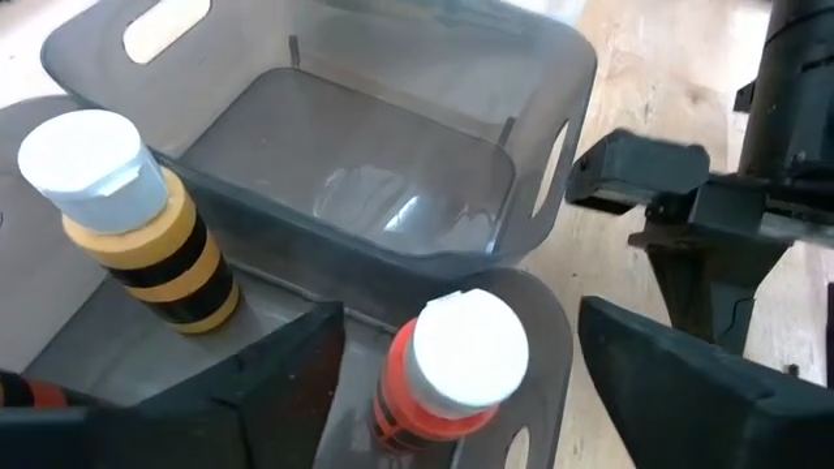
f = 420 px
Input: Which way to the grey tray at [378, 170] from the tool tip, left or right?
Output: Left
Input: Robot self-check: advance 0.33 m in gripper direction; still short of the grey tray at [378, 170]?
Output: No
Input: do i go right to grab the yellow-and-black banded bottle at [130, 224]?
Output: No
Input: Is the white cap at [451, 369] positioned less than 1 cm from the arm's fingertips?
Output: No
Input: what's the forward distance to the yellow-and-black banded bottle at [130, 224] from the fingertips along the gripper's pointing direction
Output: 15 mm
